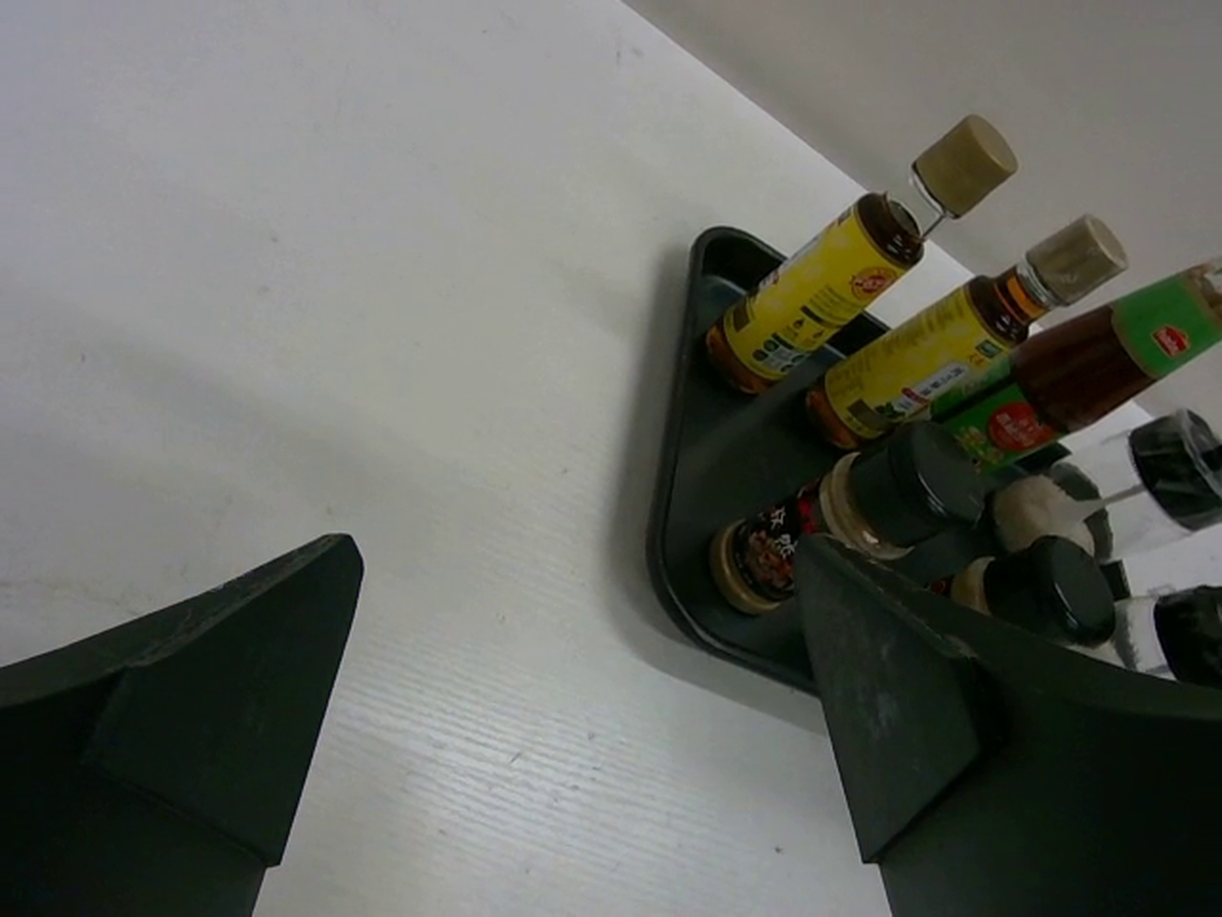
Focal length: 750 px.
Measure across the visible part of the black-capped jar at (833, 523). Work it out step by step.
Actual span ≈ 10.8 cm
Edges: (715, 578), (968, 461)
Span in the image = sqrt((968 - 715)^2 + (578 - 461)^2) = 279 px
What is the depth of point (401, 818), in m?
0.214
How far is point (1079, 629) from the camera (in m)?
0.248
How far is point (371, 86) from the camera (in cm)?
33.8
